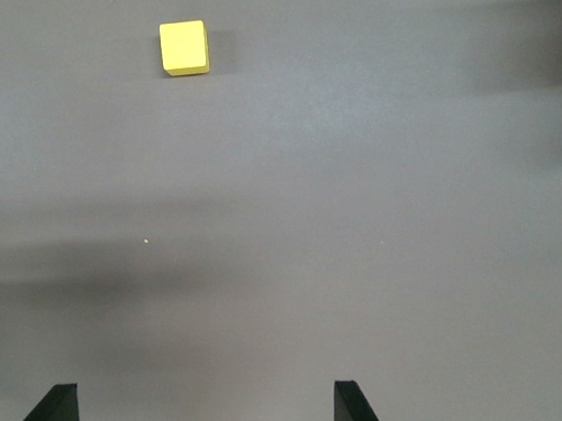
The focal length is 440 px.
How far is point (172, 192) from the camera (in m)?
0.57
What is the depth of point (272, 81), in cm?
53.9
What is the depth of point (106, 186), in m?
0.57
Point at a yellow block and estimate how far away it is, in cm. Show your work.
Location: (183, 39)
Opposite edges: (162, 50), (207, 46)
Apparent size = sqrt((207 - 162)^2 + (50 - 46)^2) = 45 px
Real size: about 5.1 cm
Distance = focal length * real size / apparent size = 440 * 5.1 / 45 = 49.9 cm
